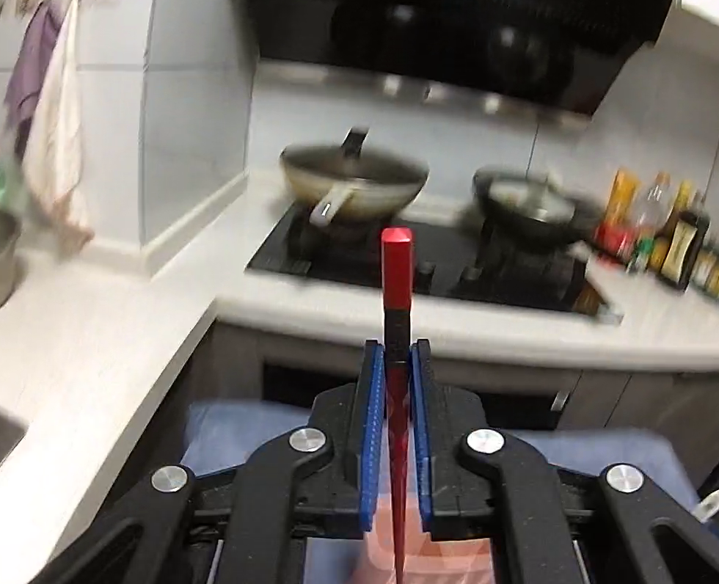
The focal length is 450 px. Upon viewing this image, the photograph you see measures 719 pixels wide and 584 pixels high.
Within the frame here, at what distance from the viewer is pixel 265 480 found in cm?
7.1

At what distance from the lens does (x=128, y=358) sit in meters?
0.556

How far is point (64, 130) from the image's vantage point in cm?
58.3

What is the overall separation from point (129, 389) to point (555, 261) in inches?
35.80

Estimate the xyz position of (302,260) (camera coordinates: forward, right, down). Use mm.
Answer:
(884, -112, -62)

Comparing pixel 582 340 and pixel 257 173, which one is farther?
pixel 257 173

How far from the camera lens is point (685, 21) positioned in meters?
0.678

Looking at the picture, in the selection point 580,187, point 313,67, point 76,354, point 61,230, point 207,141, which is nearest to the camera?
point 76,354

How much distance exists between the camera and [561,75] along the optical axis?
92.4 cm

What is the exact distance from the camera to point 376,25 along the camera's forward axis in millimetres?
899

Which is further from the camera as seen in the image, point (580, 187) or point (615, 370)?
point (580, 187)

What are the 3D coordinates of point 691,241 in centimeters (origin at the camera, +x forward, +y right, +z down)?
(91.3, 83.6, -10.4)

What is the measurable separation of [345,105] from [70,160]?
2.438 feet

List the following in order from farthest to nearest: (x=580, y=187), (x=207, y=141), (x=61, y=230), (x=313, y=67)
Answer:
1. (x=580, y=187)
2. (x=313, y=67)
3. (x=207, y=141)
4. (x=61, y=230)

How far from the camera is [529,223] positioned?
0.866m

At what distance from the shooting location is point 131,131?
0.625m

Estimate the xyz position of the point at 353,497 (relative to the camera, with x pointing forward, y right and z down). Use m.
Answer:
(0.072, -0.001, 0.036)

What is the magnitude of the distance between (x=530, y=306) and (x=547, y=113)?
55.4 cm

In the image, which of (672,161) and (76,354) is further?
(672,161)

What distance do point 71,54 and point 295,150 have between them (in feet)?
1.728

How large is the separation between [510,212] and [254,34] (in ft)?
2.572

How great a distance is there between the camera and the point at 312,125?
116.3 centimetres

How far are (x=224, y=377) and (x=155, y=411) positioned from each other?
0.826 ft
